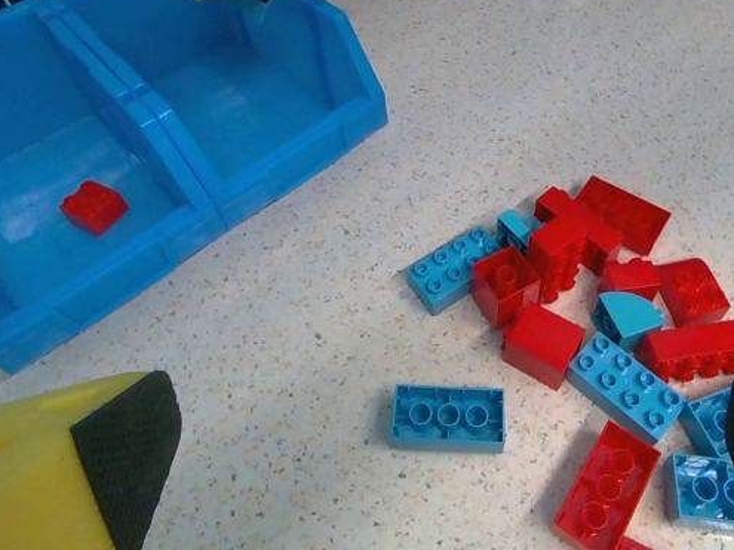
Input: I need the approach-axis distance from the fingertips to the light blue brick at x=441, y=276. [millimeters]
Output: 253
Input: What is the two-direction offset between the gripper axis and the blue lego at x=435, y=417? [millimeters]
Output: 9 left; 196 down
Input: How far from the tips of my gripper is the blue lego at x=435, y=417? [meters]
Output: 0.261
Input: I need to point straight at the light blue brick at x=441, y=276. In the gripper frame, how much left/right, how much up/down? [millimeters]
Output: 7 left; 153 down
